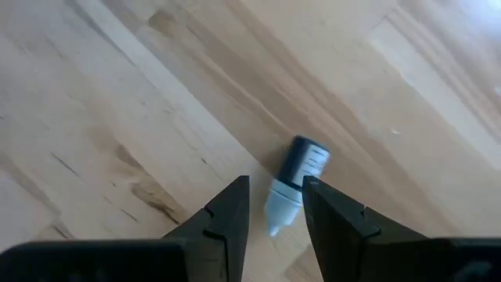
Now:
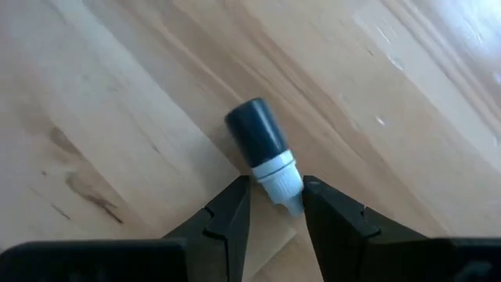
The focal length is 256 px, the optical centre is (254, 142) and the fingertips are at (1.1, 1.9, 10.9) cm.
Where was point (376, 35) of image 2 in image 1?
[388, 55]
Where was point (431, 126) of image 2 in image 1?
[439, 133]
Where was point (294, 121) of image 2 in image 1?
[321, 133]
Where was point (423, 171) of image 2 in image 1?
[433, 172]
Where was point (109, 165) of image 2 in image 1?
[166, 177]
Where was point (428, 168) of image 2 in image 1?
[437, 169]
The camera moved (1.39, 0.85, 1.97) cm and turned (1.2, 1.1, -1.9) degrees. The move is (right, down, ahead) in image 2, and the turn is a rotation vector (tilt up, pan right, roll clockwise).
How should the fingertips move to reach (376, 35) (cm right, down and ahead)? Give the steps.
Match in image 1: (388, 55)
Lens distortion: small
Without the rotation = (388, 55) rotated by (-1.2, -1.1, 1.9) degrees = (384, 66)
Parallax in y = 66 - 35 = 31 px
Pixels from centre = 66 - 142 = -76 px
Depth = (focal length * move down - pixels from centre * move ahead) / parallax = (256 * 0.85 - (-76) * 1.97) / 31 = (217.6 - (-149.72)) / 31 = 367.32 / 31 = 11.8 cm
Right of the camera = (x - centre x) * depth / focal length = (376 - 254) * 11.8 / 256 = 5.6 cm
Down from the camera = (y - centre y) * depth / focal length = (35 - 142) * 11.8 / 256 = -4.9 cm
Offset = (right, down, depth) - fingertips = (5.6, -4.9, 11.8) - (1.1, 1.9, 10.9) = (4.5, -6.8, 0.9) cm
Between the fingers? no
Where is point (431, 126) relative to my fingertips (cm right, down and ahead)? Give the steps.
Match in image 1: (439, 133)
Lens distortion: small
Without the rotation = (439, 133) rotated by (-1.2, -1.1, 1.9) degrees = (432, 144)
Parallax in y = 144 - 126 = 18 px
Pixels from centre = 144 - 142 = 2 px
Depth = (focal length * move down - pixels from centre * move ahead) / parallax = (256 * 0.85 - 2 * 1.97) / 18 = (217.6 - 3.94) / 18 = 213.66 / 18 = 11.9 cm
Right of the camera = (x - centre x) * depth / focal length = (431 - 254) * 11.9 / 256 = 8.2 cm
Down from the camera = (y - centre y) * depth / focal length = (126 - 142) * 11.9 / 256 = -0.7 cm
Offset = (right, down, depth) - fingertips = (8.2, -0.7, 11.9) - (1.1, 1.9, 10.9) = (7.1, -2.6, 1.0) cm
Between the fingers? no
